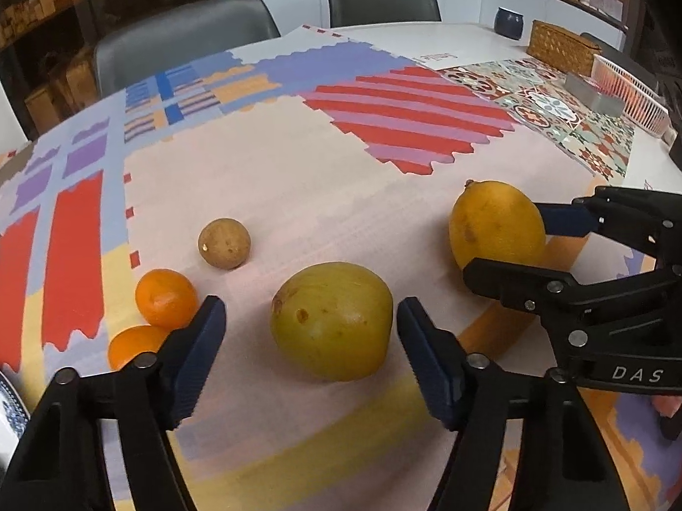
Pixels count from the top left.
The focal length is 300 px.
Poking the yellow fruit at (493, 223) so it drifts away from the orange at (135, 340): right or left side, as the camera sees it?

left

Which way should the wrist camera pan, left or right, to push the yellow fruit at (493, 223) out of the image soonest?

left

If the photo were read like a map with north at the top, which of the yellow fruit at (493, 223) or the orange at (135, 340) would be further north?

the yellow fruit

